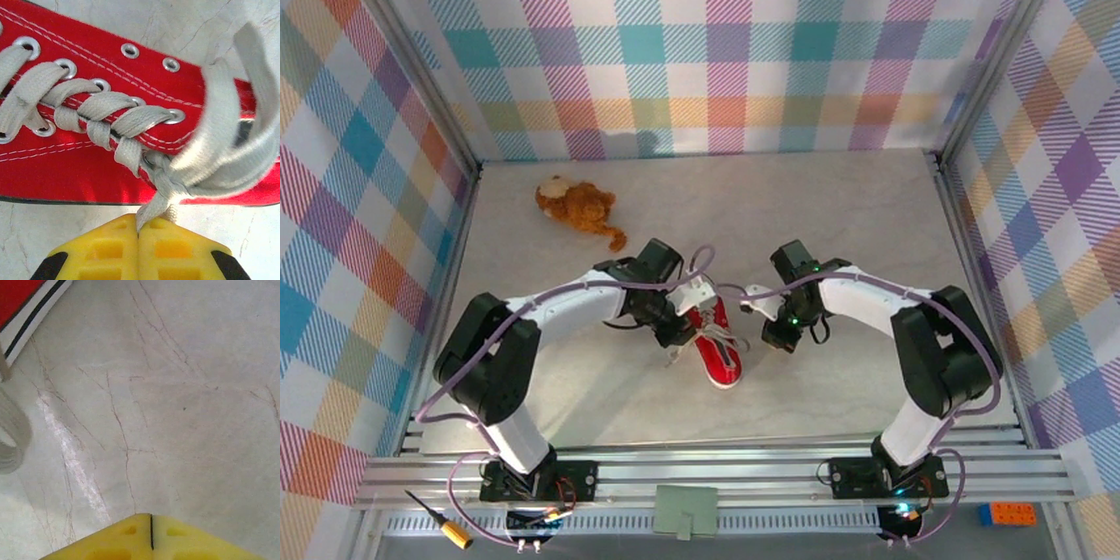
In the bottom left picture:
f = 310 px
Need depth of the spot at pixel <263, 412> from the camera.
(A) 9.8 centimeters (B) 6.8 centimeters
(A) 9.8 centimeters
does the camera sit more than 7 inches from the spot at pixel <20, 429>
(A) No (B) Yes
(A) No
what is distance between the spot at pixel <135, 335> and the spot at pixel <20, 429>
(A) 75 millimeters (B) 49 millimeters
(B) 49 millimeters
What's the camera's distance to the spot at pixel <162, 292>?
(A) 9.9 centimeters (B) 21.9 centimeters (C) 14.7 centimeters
(A) 9.9 centimeters
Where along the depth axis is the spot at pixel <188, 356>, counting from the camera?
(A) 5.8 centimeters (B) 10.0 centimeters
(B) 10.0 centimeters
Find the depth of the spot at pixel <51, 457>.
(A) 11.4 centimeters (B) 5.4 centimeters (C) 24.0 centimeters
(A) 11.4 centimeters
